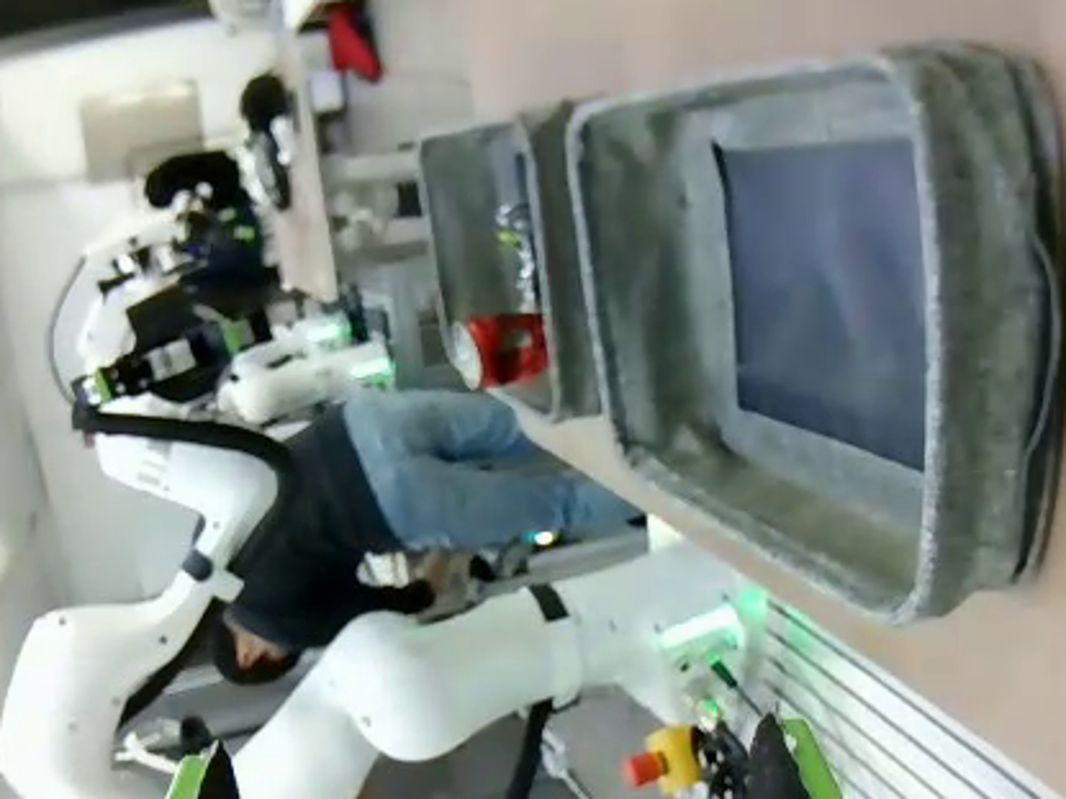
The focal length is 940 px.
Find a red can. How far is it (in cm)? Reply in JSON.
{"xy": [499, 348], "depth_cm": 67.0}
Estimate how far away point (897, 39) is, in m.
0.351
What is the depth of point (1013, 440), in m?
0.315
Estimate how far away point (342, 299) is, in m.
2.615
